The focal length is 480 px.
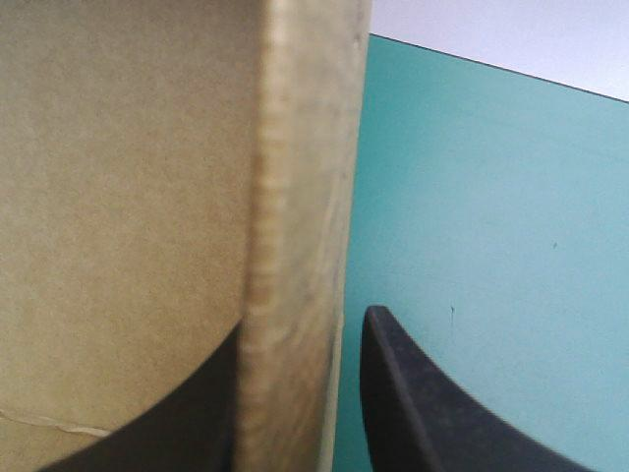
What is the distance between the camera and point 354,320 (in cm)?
35.9

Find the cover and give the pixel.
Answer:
(128, 197)

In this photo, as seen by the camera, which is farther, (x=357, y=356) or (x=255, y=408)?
(x=357, y=356)

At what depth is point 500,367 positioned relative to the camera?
0.33 metres

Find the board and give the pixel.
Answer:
(129, 177)

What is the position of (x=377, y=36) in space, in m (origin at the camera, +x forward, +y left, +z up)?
(0.465, -0.061, 0.168)

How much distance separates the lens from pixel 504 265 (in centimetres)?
35.5

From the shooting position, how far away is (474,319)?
344 millimetres

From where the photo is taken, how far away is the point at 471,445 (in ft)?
0.21

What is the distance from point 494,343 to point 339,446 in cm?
12.6

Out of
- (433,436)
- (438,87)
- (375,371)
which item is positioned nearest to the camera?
(433,436)

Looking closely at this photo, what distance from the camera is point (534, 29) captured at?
17.06 inches

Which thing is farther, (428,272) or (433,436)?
(428,272)

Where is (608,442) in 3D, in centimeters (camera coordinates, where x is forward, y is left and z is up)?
(30.0, -18.1, -14.1)

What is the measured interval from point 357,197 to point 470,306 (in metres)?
0.12

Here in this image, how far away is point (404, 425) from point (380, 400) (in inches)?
0.85

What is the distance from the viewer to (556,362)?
32.3 centimetres

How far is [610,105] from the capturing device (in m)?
0.39

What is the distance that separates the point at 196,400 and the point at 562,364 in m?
0.31
